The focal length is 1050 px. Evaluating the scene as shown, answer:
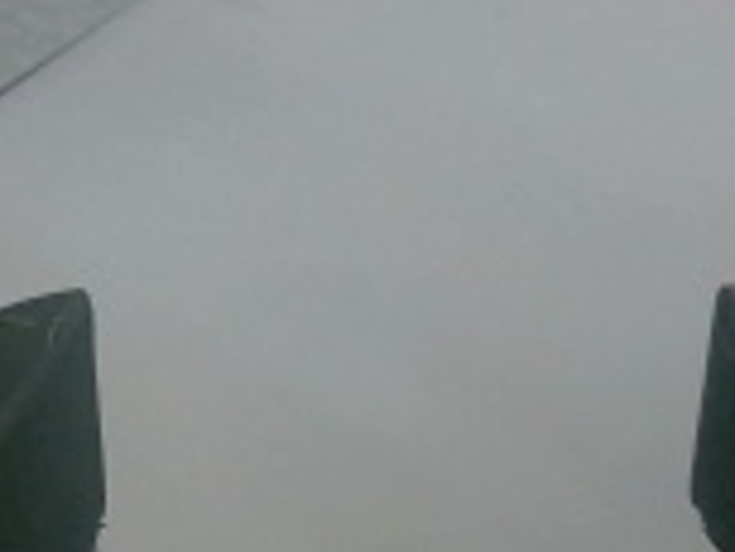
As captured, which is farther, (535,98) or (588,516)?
(535,98)

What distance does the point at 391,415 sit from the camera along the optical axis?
0.223m

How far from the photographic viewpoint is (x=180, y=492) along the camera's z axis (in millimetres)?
210

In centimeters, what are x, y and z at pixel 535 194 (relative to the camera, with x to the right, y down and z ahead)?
(4.3, -2.0, 27.3)

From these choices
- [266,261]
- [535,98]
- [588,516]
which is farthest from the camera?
[535,98]

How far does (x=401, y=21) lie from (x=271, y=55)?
0.042 meters

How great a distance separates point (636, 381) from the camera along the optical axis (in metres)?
0.228

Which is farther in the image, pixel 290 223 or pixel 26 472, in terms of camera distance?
pixel 290 223

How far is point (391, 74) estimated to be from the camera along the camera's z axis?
313 millimetres

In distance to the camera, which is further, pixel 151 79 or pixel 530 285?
pixel 151 79

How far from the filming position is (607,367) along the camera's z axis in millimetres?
231

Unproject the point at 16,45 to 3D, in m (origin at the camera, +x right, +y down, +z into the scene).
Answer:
(-0.107, -0.070, 0.321)

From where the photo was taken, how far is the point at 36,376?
0.274 feet

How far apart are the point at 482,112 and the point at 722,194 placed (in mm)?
69

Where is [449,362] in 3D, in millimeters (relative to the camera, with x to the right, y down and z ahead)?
(18, 20, 234)

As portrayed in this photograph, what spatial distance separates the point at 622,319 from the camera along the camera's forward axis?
0.792 ft

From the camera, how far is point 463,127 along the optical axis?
0.294 metres

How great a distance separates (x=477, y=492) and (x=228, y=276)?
84mm

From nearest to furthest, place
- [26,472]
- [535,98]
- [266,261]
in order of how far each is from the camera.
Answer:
[26,472] → [266,261] → [535,98]

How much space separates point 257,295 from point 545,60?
0.403 ft

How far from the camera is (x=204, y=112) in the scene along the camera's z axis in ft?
0.989

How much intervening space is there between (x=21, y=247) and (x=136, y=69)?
7.9 centimetres

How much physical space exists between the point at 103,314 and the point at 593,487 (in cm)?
11.9
